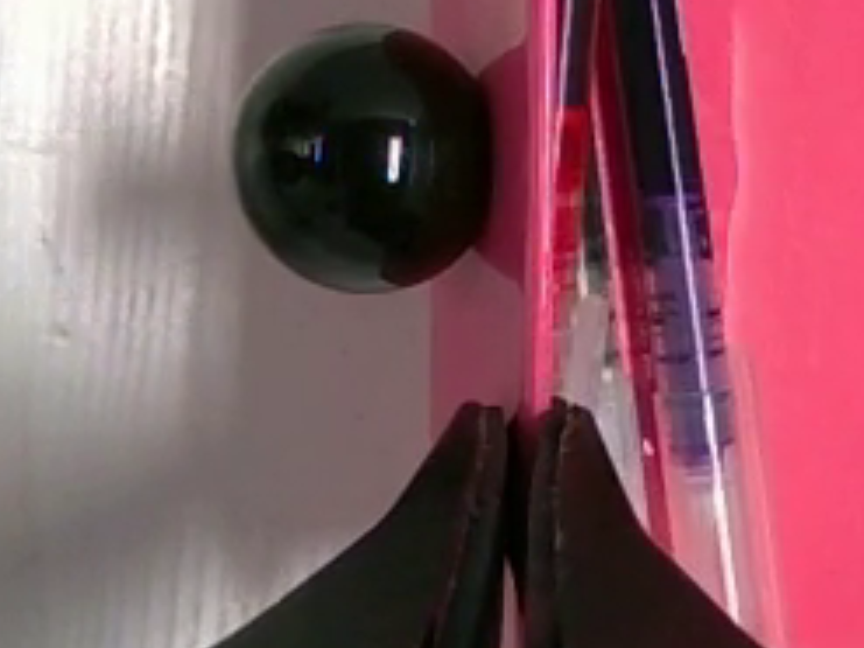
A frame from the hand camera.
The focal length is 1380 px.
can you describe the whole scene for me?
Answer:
a glossy, dark round object sits against a pale grey surface, next to a bright pink edge. on the other side of that edge are a few pens, including one with a purple section, against a pink background. two dark gripper fingers come up from the bottom and meet at the pink edge.
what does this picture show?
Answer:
a close-up of dark gripper fingers at a pink edge, with a shiny black ball-shaped object on one side and some pens on the other.
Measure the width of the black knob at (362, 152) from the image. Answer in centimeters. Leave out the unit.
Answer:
2.9
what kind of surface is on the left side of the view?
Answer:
it's a pale grey, slightly shiny surface with faint streaks.
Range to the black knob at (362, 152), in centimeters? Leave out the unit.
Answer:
14.6
